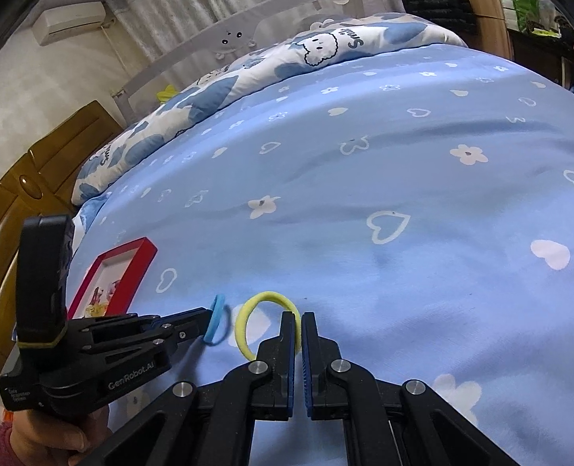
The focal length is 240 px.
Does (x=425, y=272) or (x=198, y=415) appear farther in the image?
(x=425, y=272)

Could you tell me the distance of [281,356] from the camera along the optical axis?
8.5cm

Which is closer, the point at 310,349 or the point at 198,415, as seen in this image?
the point at 198,415

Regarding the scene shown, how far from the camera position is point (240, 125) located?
0.553 meters

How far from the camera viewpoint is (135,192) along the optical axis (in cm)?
61.9

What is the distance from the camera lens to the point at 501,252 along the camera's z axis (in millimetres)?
125

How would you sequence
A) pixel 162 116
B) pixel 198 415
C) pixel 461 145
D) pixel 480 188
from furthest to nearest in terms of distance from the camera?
pixel 162 116 > pixel 461 145 > pixel 480 188 > pixel 198 415

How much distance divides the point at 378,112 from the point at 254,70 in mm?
675

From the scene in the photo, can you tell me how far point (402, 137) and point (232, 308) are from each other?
275mm

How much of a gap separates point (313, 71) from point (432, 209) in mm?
823

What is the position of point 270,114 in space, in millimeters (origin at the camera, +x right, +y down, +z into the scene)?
(-39, -277, 522)

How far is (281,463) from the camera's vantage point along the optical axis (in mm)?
93

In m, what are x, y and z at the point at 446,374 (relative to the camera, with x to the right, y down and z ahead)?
(0.082, 0.071, 0.090)

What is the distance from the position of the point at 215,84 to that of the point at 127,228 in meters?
0.690

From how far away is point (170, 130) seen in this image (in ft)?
2.808

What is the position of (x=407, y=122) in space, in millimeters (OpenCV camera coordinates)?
(167, -160, 288)

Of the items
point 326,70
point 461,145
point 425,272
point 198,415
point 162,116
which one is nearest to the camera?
point 198,415

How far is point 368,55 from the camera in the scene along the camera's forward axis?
0.714 metres

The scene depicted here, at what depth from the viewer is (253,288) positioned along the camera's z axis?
0.659 ft

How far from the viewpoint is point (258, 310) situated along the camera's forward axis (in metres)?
0.179

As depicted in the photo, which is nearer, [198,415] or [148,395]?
[198,415]

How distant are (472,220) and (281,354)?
17.4 centimetres
